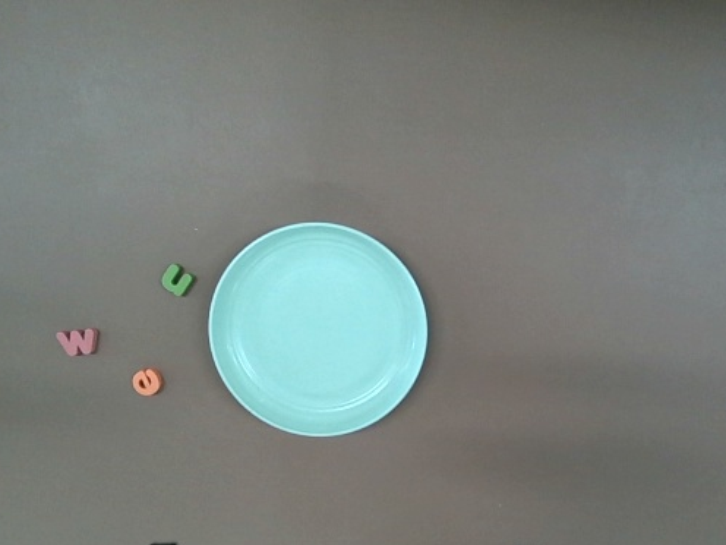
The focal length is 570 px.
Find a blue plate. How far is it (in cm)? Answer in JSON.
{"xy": [318, 318], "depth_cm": 53.4}
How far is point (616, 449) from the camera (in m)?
0.57
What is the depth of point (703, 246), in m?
0.53
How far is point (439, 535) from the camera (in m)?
0.59
